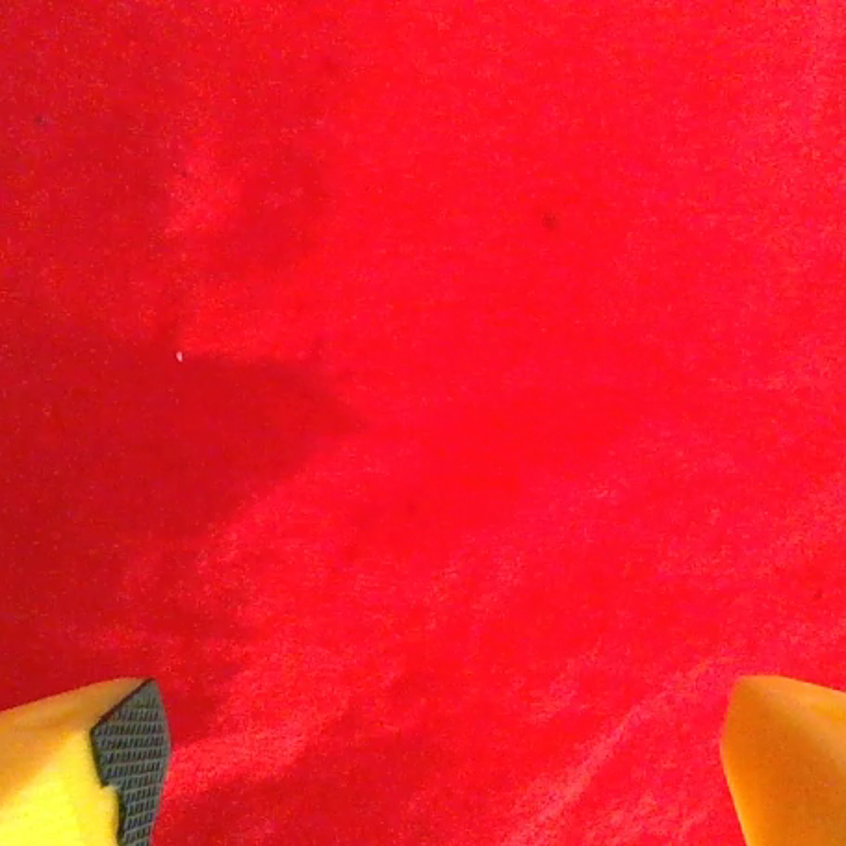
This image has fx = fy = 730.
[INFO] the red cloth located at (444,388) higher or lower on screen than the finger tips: Higher.
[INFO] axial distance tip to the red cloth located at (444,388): 75 millimetres.
